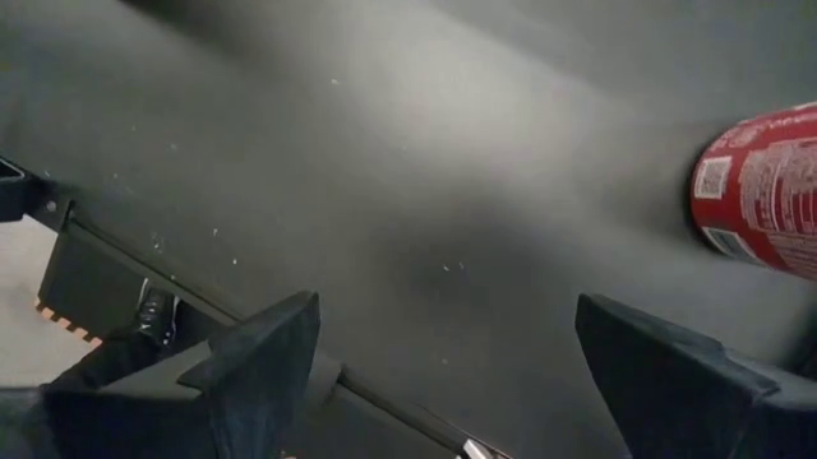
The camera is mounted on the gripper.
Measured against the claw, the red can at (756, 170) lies right.
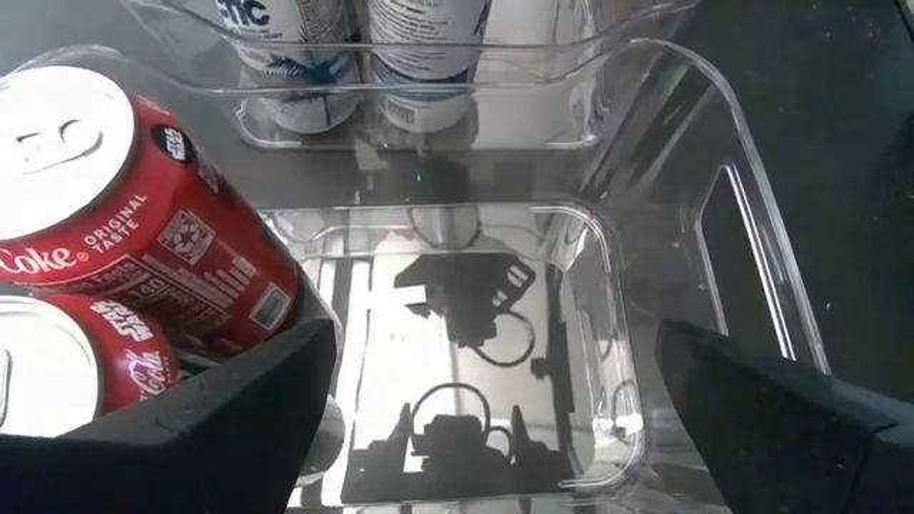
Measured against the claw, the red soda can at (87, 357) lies left.
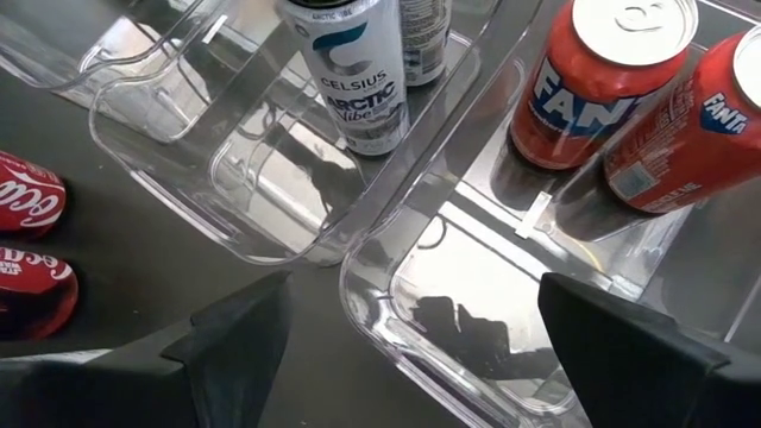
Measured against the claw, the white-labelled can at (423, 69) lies right.
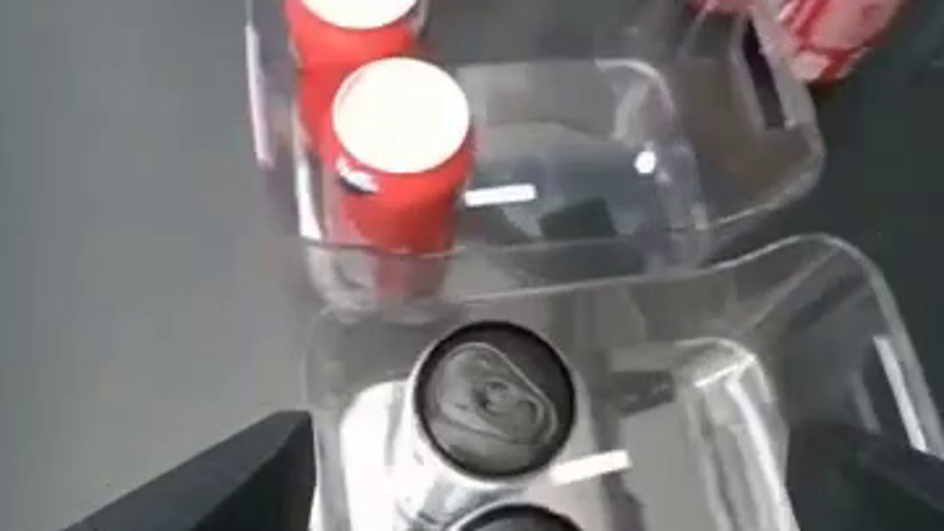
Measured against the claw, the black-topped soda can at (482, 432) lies left.
